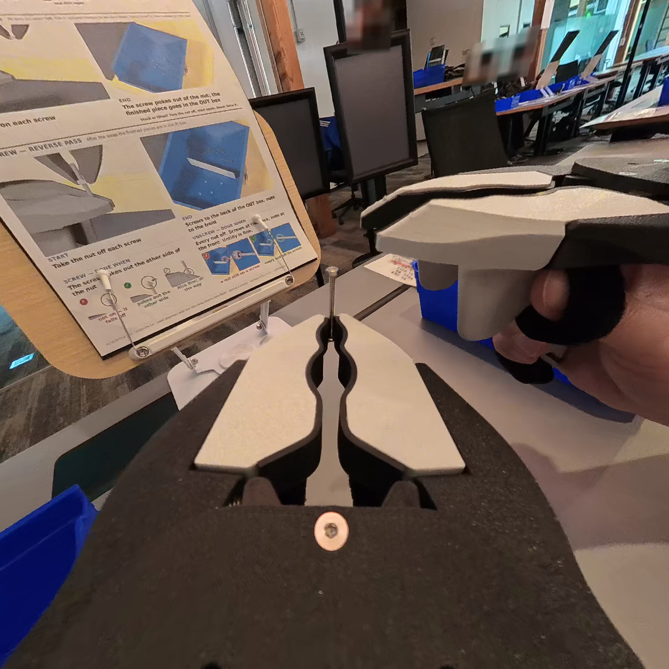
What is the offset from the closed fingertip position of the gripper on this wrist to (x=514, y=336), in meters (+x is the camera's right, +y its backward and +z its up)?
(0.097, -0.005, -0.009)

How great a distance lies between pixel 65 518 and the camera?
0.757 feet

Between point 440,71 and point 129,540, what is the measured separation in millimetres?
2819

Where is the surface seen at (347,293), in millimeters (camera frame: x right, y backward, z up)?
(29, -609, 89)

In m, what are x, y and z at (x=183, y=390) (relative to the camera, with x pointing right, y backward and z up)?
(-0.242, -0.451, -0.090)

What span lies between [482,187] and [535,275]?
4.5 cm

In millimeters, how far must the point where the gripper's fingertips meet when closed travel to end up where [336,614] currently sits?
115

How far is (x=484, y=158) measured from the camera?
46.30 inches

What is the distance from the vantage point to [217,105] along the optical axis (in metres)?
0.338

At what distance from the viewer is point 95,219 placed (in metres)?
0.291

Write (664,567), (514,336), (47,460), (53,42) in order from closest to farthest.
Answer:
1. (514,336)
2. (664,567)
3. (53,42)
4. (47,460)

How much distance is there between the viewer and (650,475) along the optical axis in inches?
9.68

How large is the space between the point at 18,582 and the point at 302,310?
18.75 inches

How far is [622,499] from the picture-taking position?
0.774 feet

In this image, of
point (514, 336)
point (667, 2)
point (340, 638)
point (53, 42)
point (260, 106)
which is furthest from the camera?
point (667, 2)

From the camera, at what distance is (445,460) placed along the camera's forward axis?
6.6cm

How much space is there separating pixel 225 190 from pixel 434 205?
0.334 meters

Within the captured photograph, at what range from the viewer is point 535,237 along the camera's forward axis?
0.085m

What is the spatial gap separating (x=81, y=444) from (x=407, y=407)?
0.527 m

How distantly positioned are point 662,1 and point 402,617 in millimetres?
7740

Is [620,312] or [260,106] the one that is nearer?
[620,312]

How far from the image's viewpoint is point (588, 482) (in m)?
0.251

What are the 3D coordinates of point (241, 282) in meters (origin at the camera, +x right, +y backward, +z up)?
(-0.119, -0.361, 0.067)

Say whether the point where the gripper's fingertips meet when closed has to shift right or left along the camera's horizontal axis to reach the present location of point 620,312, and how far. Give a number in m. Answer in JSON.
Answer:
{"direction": "right", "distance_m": 0.102}

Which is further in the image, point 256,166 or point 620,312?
point 256,166

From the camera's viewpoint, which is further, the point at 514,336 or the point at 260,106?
the point at 260,106

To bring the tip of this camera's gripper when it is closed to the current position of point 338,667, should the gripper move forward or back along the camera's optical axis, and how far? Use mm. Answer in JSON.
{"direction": "back", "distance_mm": 108}
